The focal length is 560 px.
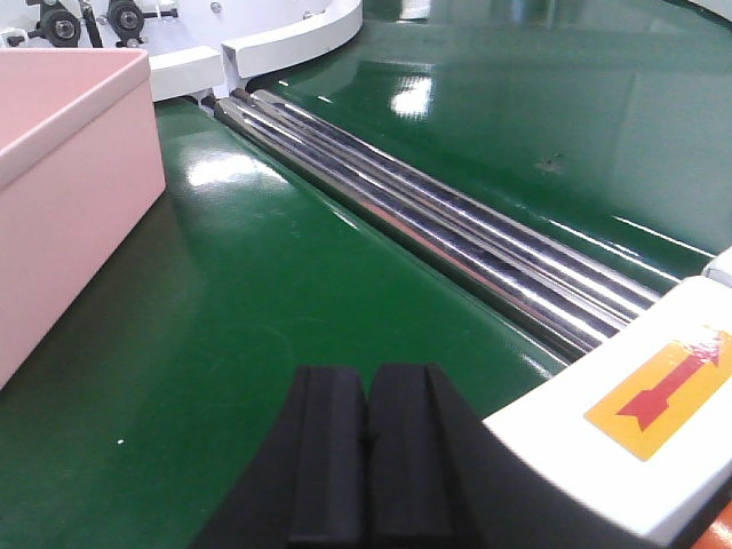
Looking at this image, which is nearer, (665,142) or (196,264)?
(196,264)

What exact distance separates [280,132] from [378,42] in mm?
291

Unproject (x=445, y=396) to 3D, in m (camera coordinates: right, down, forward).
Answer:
(0.014, 0.024, 0.097)

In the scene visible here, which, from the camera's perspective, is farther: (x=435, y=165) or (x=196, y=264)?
(x=435, y=165)

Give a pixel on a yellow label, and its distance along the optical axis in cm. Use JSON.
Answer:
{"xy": [663, 390], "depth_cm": 23.1}

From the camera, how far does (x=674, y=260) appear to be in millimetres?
355

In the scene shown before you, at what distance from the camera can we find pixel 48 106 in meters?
0.415

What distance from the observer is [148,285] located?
1.135 ft

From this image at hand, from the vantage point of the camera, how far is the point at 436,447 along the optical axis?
0.086 m

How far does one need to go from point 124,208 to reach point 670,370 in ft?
1.068

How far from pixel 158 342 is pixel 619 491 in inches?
9.02

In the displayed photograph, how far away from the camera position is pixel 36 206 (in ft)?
0.942

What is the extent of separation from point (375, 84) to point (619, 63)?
0.917 ft

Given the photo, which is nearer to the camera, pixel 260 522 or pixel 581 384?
pixel 260 522

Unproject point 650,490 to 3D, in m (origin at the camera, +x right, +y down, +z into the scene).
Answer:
(0.105, 0.086, 0.211)

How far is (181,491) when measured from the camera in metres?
0.237

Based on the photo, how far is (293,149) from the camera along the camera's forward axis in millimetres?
509

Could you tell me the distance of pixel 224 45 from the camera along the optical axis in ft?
2.019
